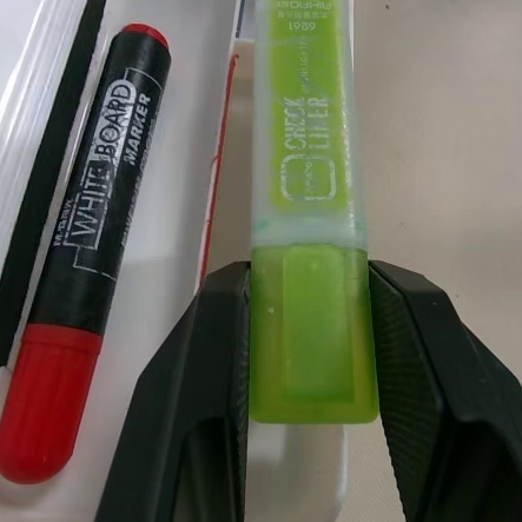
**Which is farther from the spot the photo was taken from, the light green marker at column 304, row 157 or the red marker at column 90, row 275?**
The red marker

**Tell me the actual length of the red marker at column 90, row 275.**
13.0cm

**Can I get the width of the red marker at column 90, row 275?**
1.8cm

